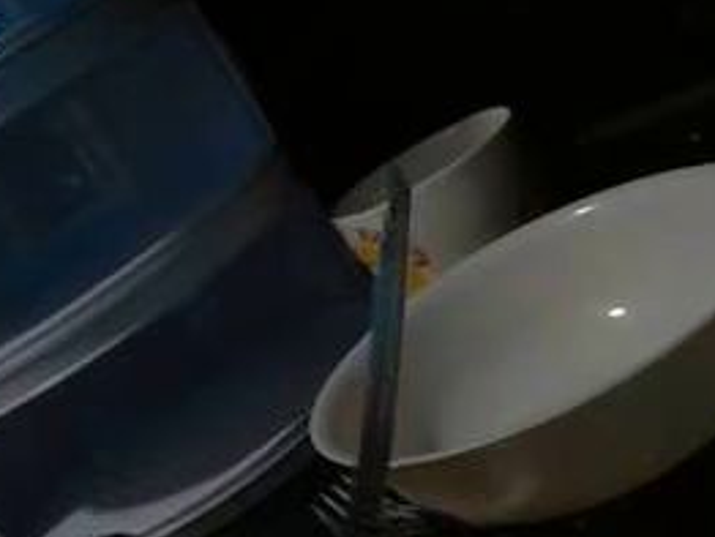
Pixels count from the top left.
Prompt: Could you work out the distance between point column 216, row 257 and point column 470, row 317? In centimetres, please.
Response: 11.1 cm

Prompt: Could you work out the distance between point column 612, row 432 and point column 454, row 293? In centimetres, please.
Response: 13.9 cm

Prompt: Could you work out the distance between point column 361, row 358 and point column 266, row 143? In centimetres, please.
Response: 15.4 cm

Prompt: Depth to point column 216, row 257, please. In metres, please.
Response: 0.467 m

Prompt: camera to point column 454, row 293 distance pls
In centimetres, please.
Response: 43.2 cm

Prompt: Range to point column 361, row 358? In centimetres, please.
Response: 41.3 cm

